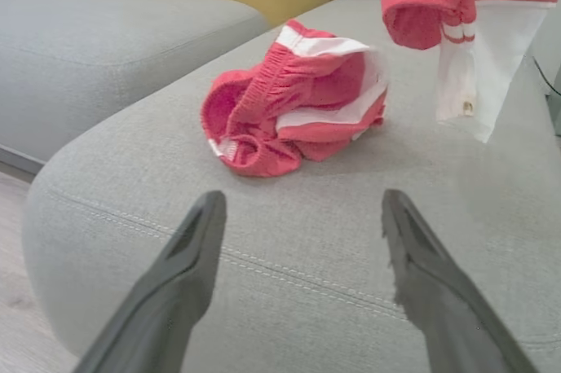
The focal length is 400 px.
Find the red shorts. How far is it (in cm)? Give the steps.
Position in the image: (293, 106)
Endpoints: (222, 161), (367, 46)
Size in pixels = √((367 - 222)² + (161 - 46)²) = 185 px
Actual size ≈ 16.2 cm
Depth = focal length · actual size / size in pixels = 400 · 16.2 / 185 = 35.0 cm
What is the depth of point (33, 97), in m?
0.721
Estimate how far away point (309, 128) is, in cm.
35.0
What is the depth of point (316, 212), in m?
0.344
